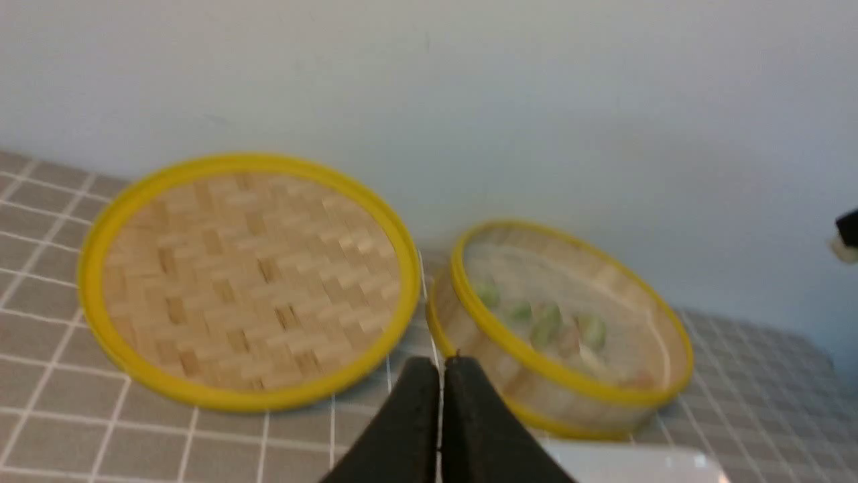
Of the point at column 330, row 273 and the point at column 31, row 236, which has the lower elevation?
The point at column 31, row 236.
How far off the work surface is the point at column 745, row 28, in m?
0.34 meters.
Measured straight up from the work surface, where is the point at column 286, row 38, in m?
0.18 meters.
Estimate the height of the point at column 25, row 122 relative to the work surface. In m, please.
0.03 meters.
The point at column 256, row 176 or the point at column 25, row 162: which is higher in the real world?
The point at column 256, row 176.
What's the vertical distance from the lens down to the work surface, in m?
0.36 meters.
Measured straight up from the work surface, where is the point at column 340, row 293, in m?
0.04 meters.
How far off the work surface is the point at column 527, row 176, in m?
0.12 meters.
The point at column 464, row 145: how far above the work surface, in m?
0.13 meters.
